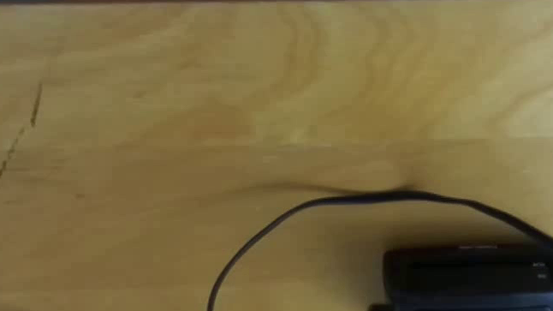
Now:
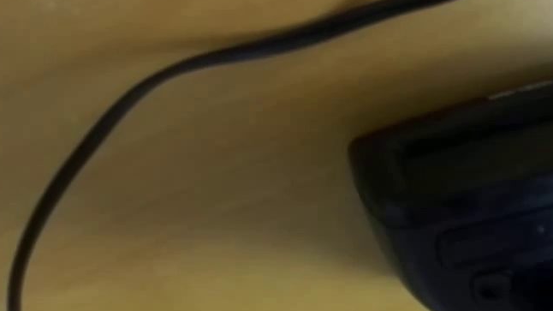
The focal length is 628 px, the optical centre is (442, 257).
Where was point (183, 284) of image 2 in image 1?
[280, 299]
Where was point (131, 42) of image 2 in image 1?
[296, 183]
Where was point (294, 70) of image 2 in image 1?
[367, 211]
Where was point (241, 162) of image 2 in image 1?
[329, 247]
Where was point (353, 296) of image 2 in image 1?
out of view
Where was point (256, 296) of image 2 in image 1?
out of view
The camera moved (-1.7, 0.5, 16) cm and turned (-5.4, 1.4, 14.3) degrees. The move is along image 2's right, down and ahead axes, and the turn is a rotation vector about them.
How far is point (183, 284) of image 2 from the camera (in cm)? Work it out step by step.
In image 1: (280, 299)
Lens distortion: small
Without the rotation = (280, 299) rotated by (5.4, -1.4, -14.3) degrees = (273, 281)
Shift in x = 273 - 183 = 90 px
Pixels from centre = 273 - 442 = -169 px
Depth = (focal length · move right - pixels from centre · move ahead) / shift = (628 · (-1.7) - (-169) · 16) / 90 = (-1067.6 - (-2704)) / 90 = 1636.4 / 90 = 18.2 cm
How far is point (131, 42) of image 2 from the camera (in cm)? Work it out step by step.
In image 1: (296, 183)
Lens distortion: small
Without the rotation = (296, 183) rotated by (5.4, -1.4, -14.3) degrees = (256, 163)
Shift in x = 256 - 131 = 125 px
Pixels from centre = 256 - 442 = -186 px
Depth = (focal length · move right - pixels from centre · move ahead) / shift = (628 · (-1.7) - (-186) · 16) / 125 = (-1067.6 - (-2976)) / 125 = 1908.4 / 125 = 15.3 cm
